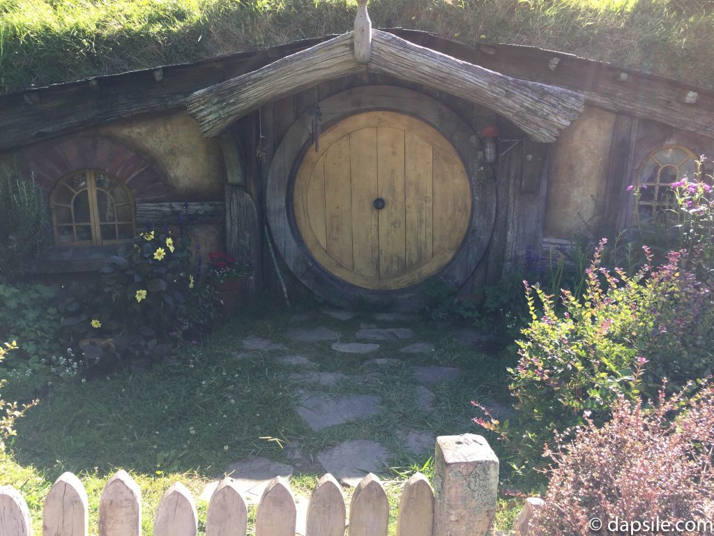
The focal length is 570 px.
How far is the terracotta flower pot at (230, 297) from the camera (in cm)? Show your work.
Edges: (230, 277), (230, 315)
Actual size ≈ 36.3 cm
Size in pixels = 315 - 277 = 38 px
Distance from the camera = focal length · actual size / size in pixels = 570 · 36.3 / 38 = 544.5 cm
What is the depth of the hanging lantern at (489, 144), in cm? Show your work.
Edges: (489, 125), (489, 163)
Actual size ≈ 36.4 cm
Size in pixels = 163 - 125 = 38 px
Distance from the camera = focal length · actual size / size in pixels = 570 · 36.4 / 38 = 546.0 cm
